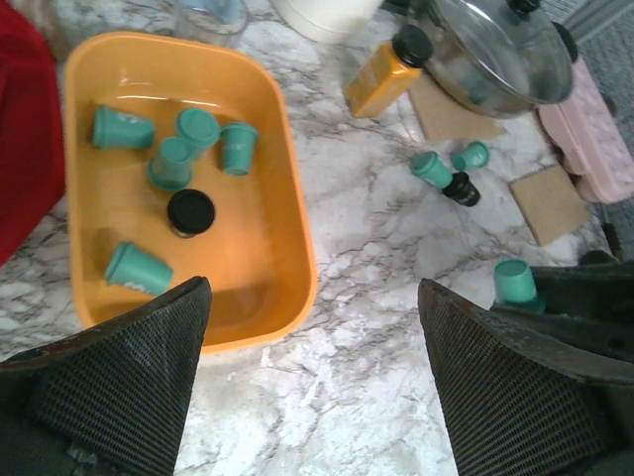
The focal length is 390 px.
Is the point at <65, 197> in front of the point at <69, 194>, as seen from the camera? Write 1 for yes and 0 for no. 0
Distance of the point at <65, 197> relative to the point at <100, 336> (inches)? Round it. 10
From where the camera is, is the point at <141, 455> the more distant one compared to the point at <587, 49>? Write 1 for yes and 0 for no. 0
